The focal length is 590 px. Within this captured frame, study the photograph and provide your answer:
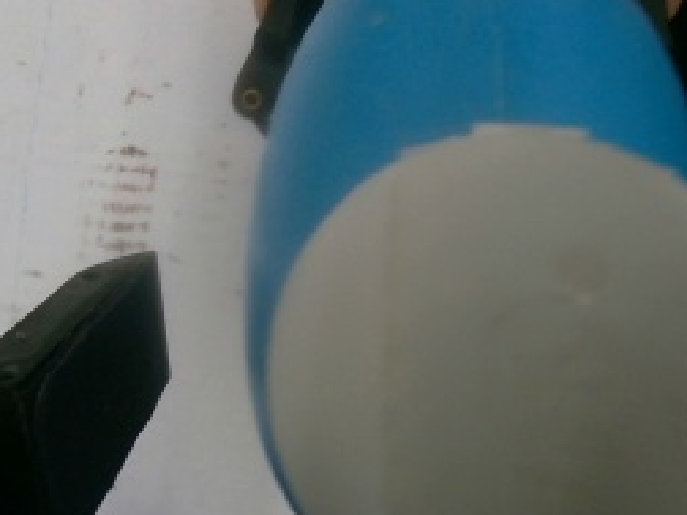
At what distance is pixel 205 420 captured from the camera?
1.170 feet

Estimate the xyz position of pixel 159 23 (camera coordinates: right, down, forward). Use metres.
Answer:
(-0.108, -0.138, 0.342)

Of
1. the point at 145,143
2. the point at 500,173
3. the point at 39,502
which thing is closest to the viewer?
the point at 500,173

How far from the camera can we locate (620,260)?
0.043 m

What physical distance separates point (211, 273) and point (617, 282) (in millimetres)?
323

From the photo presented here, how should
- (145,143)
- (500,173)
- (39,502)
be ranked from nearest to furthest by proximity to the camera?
1. (500,173)
2. (39,502)
3. (145,143)

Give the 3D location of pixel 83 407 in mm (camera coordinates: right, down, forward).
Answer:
(-39, 22, 89)

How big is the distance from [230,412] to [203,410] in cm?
1.6

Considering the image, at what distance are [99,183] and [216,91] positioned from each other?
8.9 centimetres

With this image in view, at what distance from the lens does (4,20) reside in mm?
344

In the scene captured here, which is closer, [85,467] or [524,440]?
[524,440]

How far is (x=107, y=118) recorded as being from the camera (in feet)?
1.135

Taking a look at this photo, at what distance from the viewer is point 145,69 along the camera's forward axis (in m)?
0.344

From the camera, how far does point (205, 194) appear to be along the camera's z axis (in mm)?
347

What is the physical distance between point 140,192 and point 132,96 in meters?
0.056

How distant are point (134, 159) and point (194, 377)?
13.4 cm

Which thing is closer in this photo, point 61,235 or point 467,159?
point 467,159

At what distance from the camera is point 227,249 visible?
34.9 cm

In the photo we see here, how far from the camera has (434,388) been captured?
0.145 feet

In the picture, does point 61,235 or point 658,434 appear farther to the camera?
point 61,235

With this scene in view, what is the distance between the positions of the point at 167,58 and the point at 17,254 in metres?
0.148

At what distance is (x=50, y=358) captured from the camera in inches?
3.27

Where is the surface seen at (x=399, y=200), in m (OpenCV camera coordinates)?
(0.004, -0.004, 0.043)
